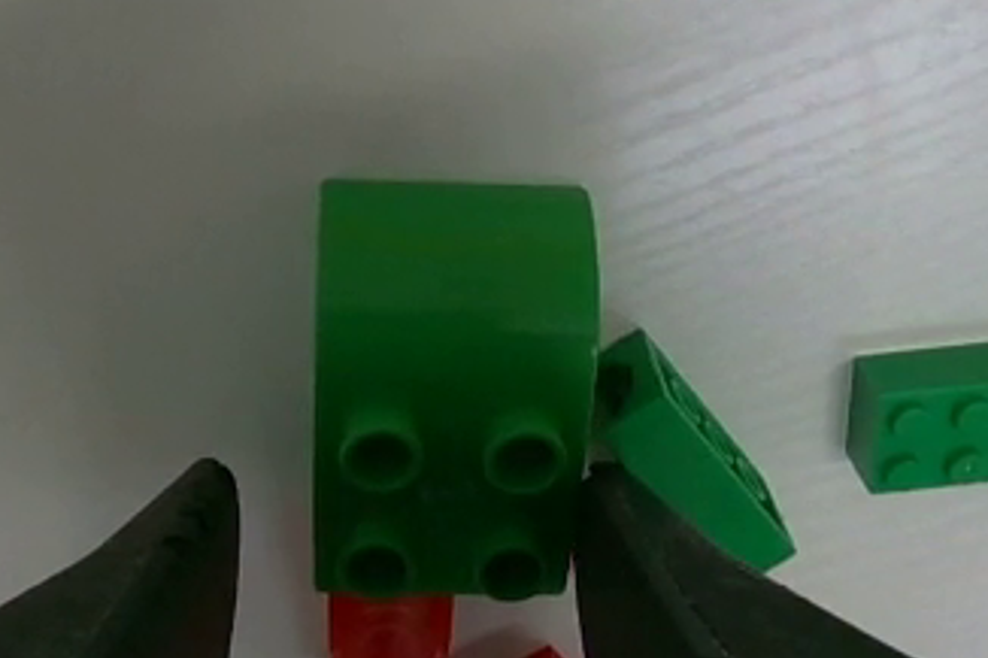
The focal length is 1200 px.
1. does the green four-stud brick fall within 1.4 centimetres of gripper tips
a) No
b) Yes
a
